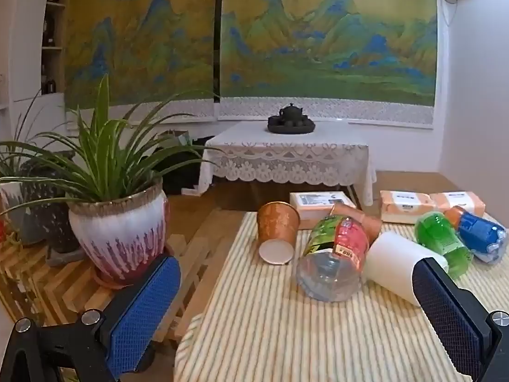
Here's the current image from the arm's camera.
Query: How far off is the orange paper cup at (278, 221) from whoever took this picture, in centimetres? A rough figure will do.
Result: The camera is 43 centimetres from the orange paper cup at (278, 221).
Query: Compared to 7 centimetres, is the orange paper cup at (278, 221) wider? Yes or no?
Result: no
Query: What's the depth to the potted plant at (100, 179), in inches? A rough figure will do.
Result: Close to 12 inches.
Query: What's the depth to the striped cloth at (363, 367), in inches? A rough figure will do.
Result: Roughly 9 inches from the viewpoint.
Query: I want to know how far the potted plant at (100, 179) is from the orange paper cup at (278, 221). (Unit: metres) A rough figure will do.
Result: That's roughly 0.27 metres.
